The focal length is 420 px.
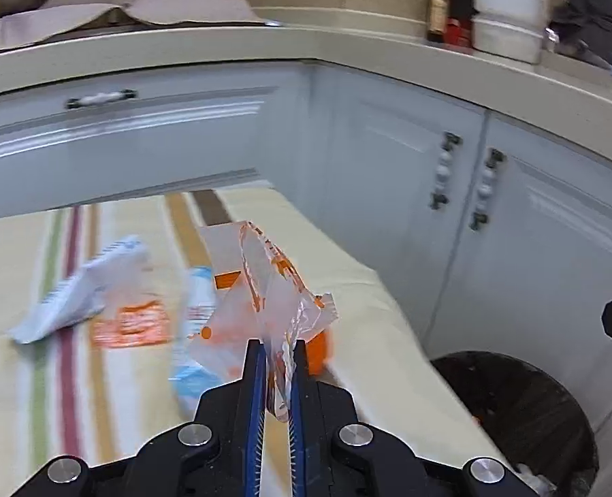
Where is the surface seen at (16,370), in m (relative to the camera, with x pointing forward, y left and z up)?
(0.224, 0.192, -0.082)

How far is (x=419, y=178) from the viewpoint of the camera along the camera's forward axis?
65.2 centimetres

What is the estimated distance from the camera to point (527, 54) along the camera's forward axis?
32.02 inches

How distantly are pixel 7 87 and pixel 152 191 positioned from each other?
1.075 ft

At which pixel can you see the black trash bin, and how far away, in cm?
(515, 410), 50.9 cm

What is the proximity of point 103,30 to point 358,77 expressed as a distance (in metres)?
0.45

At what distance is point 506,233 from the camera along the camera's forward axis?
1.768 ft

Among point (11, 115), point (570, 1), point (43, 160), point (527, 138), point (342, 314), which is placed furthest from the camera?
point (570, 1)

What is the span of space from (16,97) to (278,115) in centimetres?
49.1

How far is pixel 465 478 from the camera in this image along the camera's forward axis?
6.6cm

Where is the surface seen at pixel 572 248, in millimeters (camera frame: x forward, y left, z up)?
(454, -337, 0)

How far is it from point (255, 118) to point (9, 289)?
0.58 meters

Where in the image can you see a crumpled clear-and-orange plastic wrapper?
(260, 288)

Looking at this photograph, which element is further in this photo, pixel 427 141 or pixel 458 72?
pixel 427 141

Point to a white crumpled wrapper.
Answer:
[86,295]

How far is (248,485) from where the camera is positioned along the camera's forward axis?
6.7cm

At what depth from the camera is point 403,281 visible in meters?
0.75

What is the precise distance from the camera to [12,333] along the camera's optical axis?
245 mm

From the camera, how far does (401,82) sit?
621mm

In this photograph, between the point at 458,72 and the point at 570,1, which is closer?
the point at 458,72

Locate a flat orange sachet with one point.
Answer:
(131, 322)
